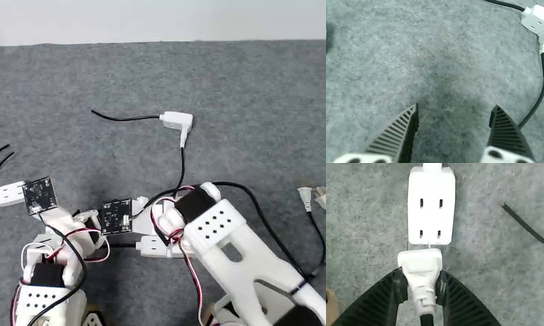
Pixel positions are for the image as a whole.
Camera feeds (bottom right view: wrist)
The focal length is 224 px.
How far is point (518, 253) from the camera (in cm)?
18.2
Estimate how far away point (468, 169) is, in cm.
15.4
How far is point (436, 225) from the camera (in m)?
0.15
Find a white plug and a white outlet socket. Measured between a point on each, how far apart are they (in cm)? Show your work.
White plug: at (420, 263), depth: about 12.4 cm
White outlet socket: at (431, 221), depth: about 14.4 cm
Difference in the image plane: about 2.5 cm
Depth difference = 14.4 - 12.4 = 2.0 cm
Straight-line distance = sqrt(difference in the image plane^2 + depth difference^2) = sqrt(2.5^2 + 2.0^2) = 3.2 cm
